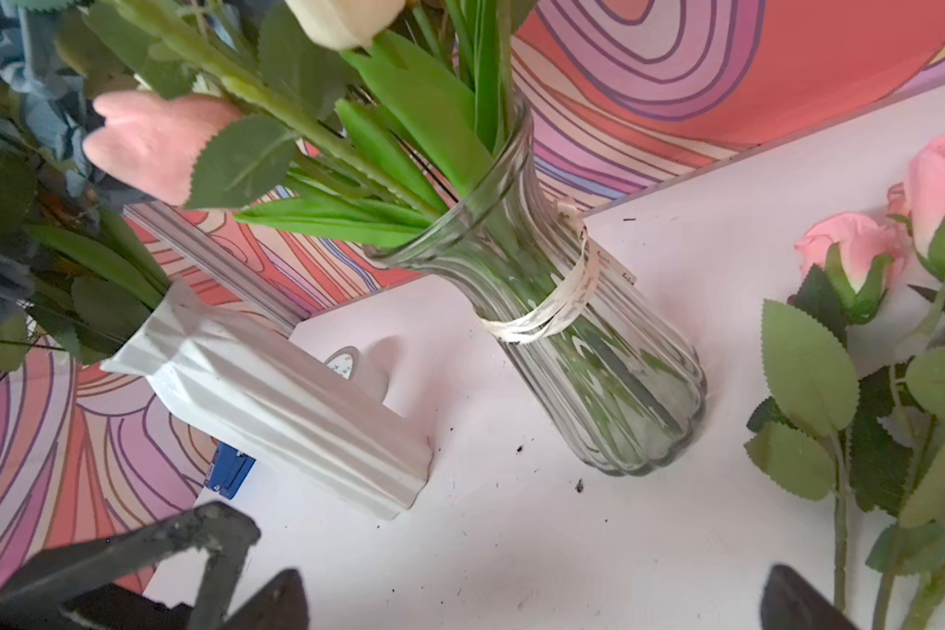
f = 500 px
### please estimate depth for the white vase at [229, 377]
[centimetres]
34.1 centimeters

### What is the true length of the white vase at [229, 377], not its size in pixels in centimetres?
23.6 centimeters

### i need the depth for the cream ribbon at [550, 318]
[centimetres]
24.8 centimeters

